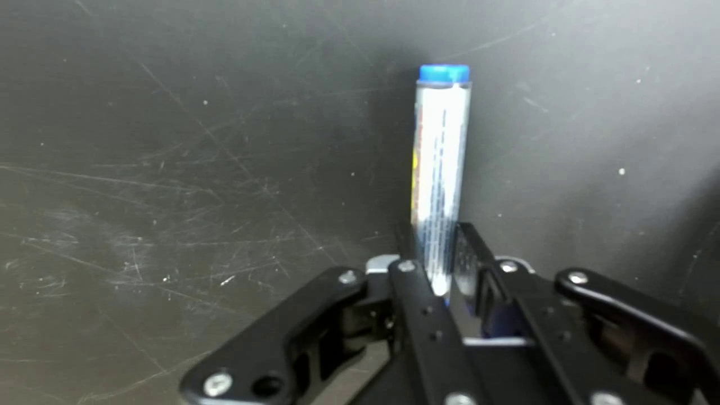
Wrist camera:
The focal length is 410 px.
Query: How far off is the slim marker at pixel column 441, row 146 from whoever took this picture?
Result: 14.7 centimeters.
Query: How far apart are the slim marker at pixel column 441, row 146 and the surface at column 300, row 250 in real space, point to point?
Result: 8.2 centimeters.
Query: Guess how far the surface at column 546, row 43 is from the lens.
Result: 15.4 centimeters.
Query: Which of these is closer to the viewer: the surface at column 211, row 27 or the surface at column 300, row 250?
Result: The surface at column 211, row 27.
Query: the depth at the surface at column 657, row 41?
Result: 15.3 centimeters.
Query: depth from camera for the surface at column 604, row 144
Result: 16.8 centimeters.
